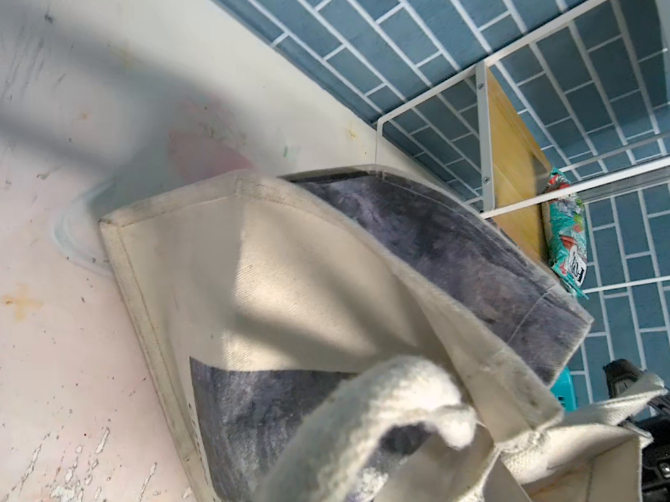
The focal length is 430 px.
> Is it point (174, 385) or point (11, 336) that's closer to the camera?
It looks like point (11, 336) is nearer.
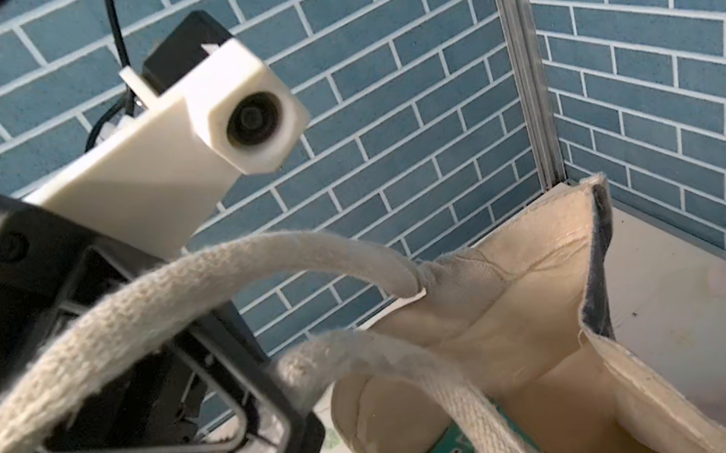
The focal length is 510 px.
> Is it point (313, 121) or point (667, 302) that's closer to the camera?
It looks like point (667, 302) is nearer.
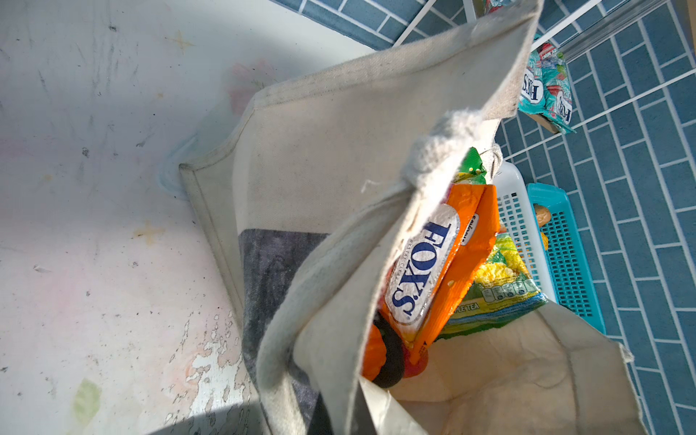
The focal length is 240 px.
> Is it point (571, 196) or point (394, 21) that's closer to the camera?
It looks like point (394, 21) is nearer.
